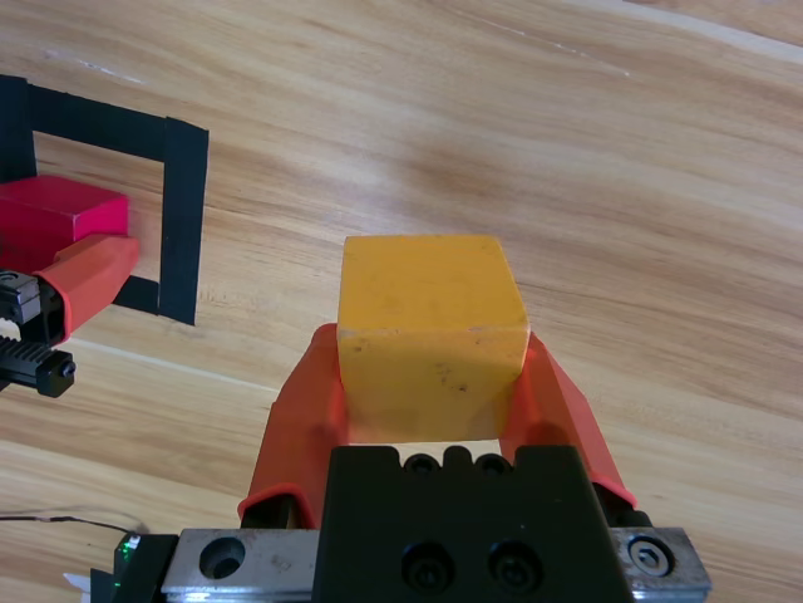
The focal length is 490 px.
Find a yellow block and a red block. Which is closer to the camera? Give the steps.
Yellow block: pixel (433, 327), depth: about 10.9 cm
Red block: pixel (48, 212), depth: about 19.8 cm
Depths: 10.9 < 19.8
Closer to the camera: yellow block
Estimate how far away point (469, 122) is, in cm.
20.9
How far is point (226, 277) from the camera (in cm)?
24.9
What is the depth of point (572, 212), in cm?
22.2
